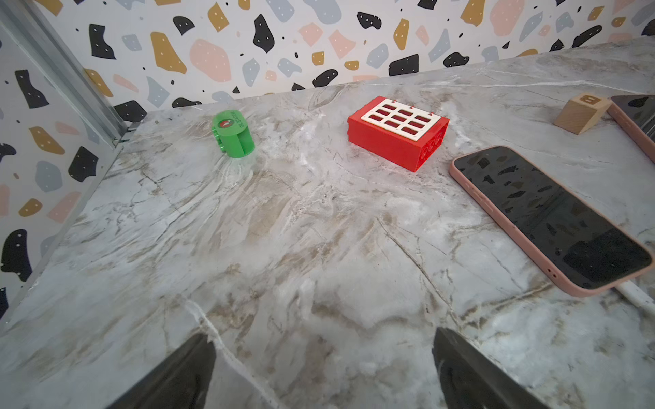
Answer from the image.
- the pink-cased phone at (x=571, y=288) separation from fingertips: 7.5 inches
- gripper advance needed to reach the red block: 8.3 inches
- vertical error from the gripper's centerline to the red block, wrist view: Up: 2.3 inches
- lateral gap from the jaws to the red block: Right: 3.9 inches
